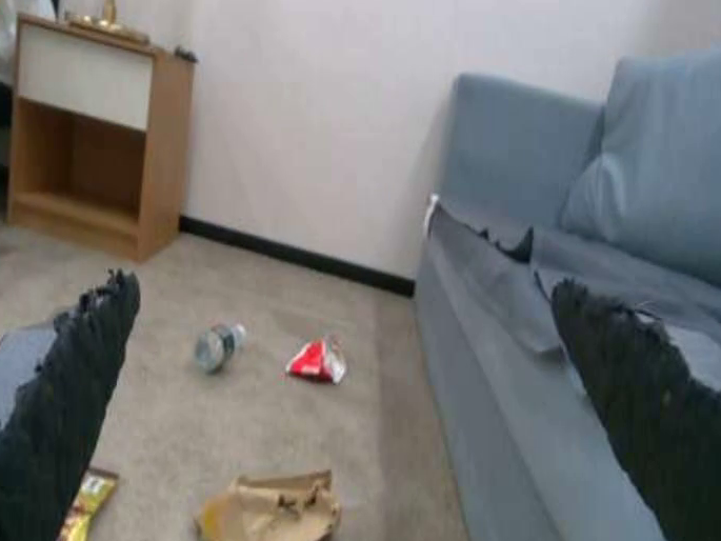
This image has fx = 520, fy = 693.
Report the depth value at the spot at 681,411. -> 9.2 centimetres
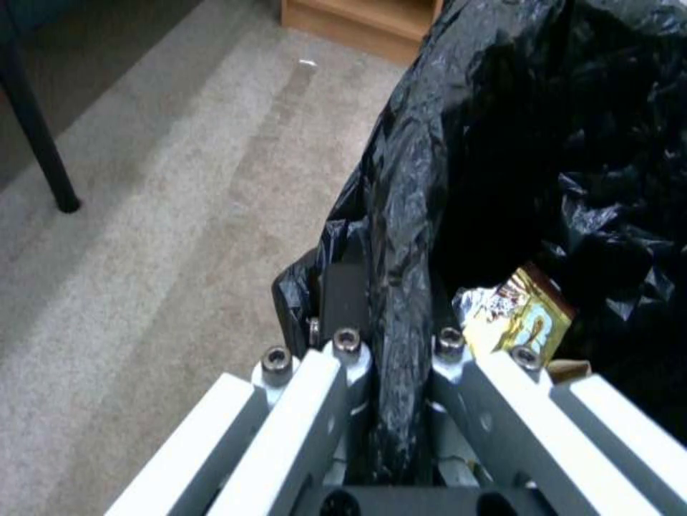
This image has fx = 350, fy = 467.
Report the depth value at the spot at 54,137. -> 57.7 centimetres
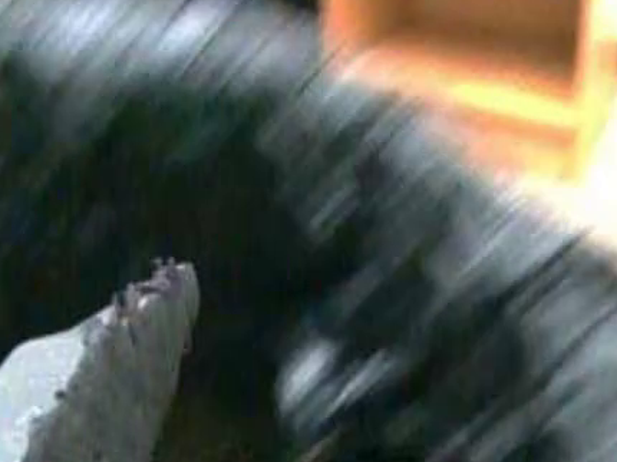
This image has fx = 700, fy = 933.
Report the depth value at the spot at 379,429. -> 22.3 centimetres
